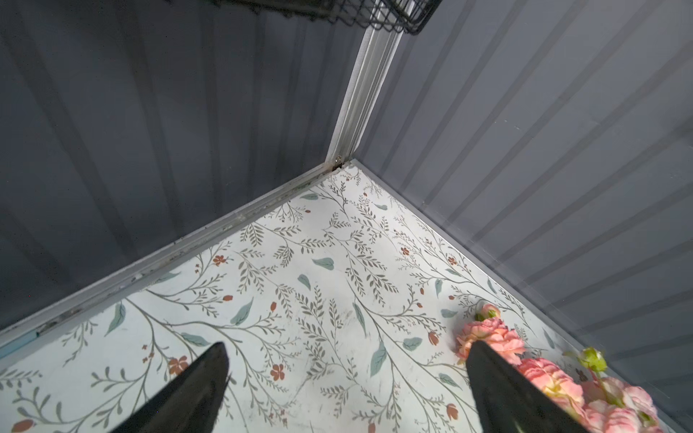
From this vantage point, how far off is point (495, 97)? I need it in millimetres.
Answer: 360
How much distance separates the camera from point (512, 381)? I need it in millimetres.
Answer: 73
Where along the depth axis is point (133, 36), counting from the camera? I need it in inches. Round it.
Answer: 7
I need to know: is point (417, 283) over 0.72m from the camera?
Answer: nope
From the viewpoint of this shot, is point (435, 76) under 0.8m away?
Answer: yep
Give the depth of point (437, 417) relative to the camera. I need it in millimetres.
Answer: 268
